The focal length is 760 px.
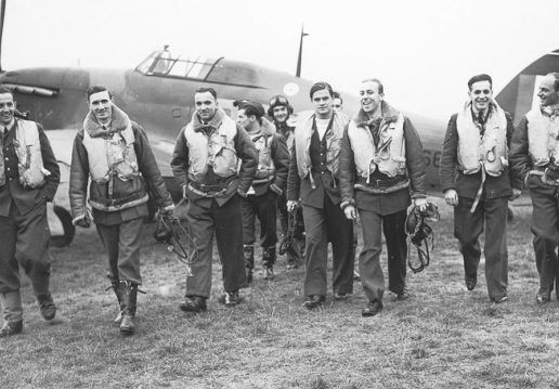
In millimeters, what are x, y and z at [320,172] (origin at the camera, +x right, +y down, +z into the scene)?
(369, -197, 6916)

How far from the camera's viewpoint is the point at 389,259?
22.7ft

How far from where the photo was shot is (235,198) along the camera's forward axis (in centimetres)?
701

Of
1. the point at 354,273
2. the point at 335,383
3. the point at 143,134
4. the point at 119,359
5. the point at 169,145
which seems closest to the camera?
the point at 335,383

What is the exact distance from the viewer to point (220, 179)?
689 centimetres

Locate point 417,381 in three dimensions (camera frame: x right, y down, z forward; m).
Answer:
(0.83, 1.13, 4.57)

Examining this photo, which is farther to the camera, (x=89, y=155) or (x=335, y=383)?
(x=89, y=155)

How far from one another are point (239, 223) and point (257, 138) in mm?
1611

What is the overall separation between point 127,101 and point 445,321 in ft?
25.4

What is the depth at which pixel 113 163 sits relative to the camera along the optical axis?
646 cm

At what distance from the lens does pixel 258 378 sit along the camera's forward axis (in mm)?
4959

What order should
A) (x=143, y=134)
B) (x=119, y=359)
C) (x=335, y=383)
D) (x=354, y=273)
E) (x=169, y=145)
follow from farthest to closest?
1. (x=169, y=145)
2. (x=354, y=273)
3. (x=143, y=134)
4. (x=119, y=359)
5. (x=335, y=383)

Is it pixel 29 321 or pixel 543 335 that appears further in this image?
pixel 29 321

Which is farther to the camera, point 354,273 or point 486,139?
point 354,273

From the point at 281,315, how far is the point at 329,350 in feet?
4.01

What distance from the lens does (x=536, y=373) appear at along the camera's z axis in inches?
179

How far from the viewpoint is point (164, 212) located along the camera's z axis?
670 centimetres

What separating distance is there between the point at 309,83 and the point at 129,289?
233 inches

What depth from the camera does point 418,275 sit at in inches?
320

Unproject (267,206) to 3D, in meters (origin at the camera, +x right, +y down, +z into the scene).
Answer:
(-0.14, 0.13, 8.44)

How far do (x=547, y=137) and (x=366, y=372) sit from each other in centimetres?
267

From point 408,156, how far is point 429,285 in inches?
67.0

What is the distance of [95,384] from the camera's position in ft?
16.8
